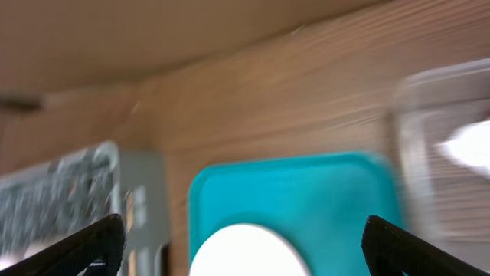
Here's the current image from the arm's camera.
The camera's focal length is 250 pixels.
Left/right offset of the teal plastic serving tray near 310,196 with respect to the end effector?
Right by 93 millimetres.
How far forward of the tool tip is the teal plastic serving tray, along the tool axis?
Approximately 210 millimetres.
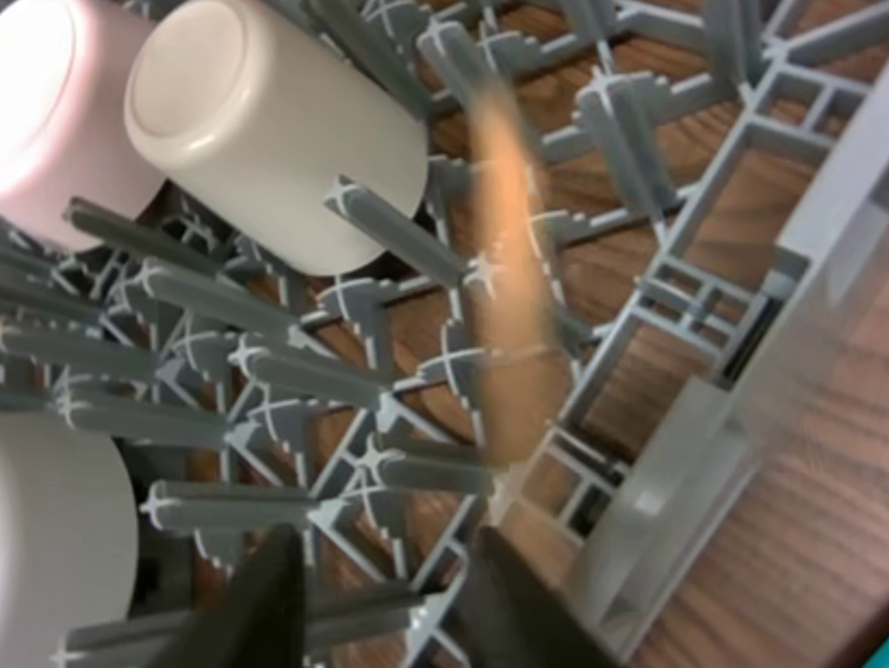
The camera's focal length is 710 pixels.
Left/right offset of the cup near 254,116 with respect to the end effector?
Left by 35 millimetres.
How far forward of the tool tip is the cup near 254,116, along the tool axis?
Approximately 124 millimetres.
